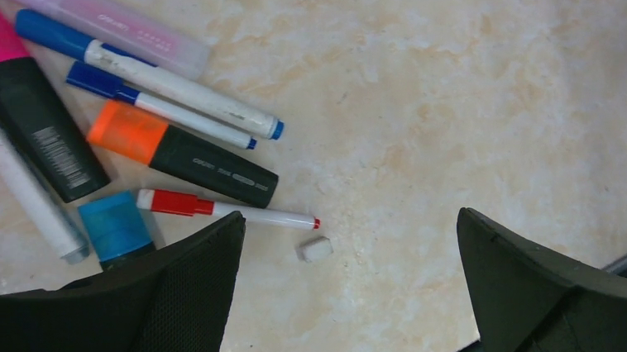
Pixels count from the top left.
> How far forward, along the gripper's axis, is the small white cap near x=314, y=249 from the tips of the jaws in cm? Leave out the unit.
3.6
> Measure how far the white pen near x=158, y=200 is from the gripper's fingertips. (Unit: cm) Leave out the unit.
12.4
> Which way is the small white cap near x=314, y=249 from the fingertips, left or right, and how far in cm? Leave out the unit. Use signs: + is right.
-2.7
